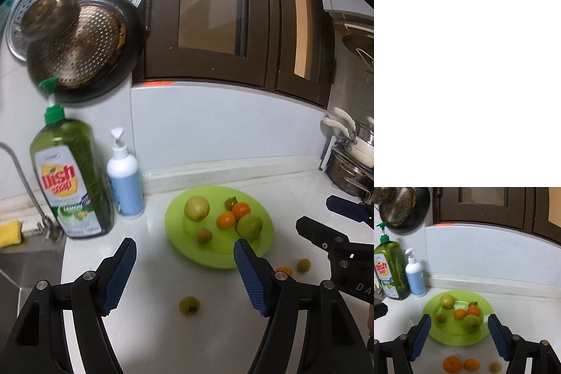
depth reading for the desk seen at <528, 323>	30.9 centimetres
far object point <474, 371> vs the green plate seen at <458, 337>	The green plate seen at <458, 337>
distance from camera to point <531, 328>	29.0 centimetres
nearest pick (point <448, 227>, point <421, 341>)	Point <421, 341>
point <522, 217> z distance from camera	33.9 centimetres
point <454, 353> depth from viewpoint	22.3 centimetres
point <465, 314> distance to camera	30.0 centimetres
